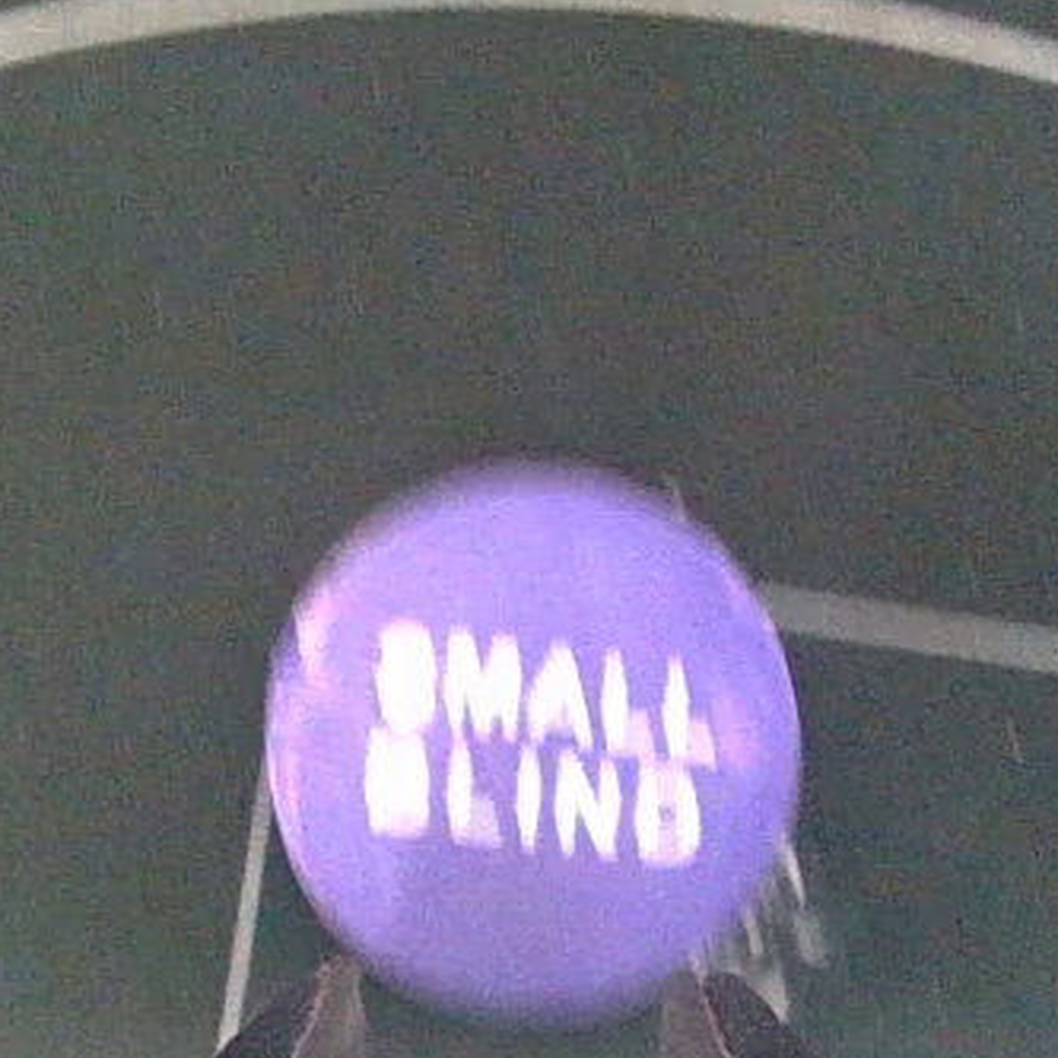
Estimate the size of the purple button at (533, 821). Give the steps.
Physical size: about 5.0 cm
Endpoints: (533, 465), (533, 1021)
Size in the image = 1021 - 465 = 556 px
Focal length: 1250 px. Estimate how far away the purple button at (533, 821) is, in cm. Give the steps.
Depth = focal length * physical size / size in the image = 1250 * 5.0 / 556 = 11.2 cm
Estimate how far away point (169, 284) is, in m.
0.11
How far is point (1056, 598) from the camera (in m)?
0.12
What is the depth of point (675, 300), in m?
0.11
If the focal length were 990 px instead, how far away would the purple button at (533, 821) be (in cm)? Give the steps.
Depth = focal length * physical size / size in the image = 990 * 5.0 / 556 = 8.9 cm
